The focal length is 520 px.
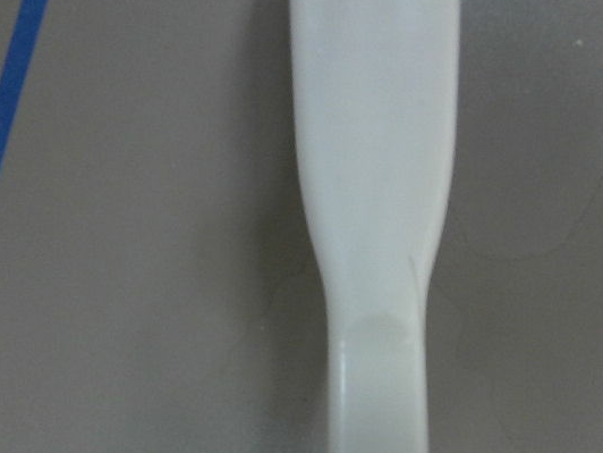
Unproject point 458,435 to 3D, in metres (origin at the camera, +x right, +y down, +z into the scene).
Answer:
(0.066, 0.088, 0.216)

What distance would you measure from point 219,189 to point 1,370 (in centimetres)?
12.4

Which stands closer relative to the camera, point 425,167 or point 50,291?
point 425,167

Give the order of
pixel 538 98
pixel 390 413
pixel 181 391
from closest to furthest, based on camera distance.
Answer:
pixel 390 413 < pixel 538 98 < pixel 181 391

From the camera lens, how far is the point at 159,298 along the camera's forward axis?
0.724 feet

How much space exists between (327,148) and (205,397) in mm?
124

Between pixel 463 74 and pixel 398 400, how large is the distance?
12.6cm

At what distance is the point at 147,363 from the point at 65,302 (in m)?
0.04

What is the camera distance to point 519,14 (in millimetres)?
199

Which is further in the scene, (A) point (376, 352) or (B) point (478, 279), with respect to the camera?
(B) point (478, 279)

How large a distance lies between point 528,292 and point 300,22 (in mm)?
136

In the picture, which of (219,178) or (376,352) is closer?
(376,352)

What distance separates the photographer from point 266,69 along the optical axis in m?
0.21

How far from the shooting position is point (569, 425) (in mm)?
212

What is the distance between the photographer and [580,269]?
0.21 metres

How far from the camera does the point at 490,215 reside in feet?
0.68

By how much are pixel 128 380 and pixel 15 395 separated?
0.167 feet

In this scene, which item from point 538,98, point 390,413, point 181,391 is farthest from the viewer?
point 181,391

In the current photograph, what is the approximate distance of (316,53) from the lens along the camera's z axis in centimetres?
16.9

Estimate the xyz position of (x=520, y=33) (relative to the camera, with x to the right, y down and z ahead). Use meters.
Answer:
(0.084, -0.074, 0.199)

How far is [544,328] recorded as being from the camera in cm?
20.9

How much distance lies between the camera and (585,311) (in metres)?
0.21

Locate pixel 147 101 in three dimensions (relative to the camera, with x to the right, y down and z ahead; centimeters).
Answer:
(-6.1, -5.0, 21.3)
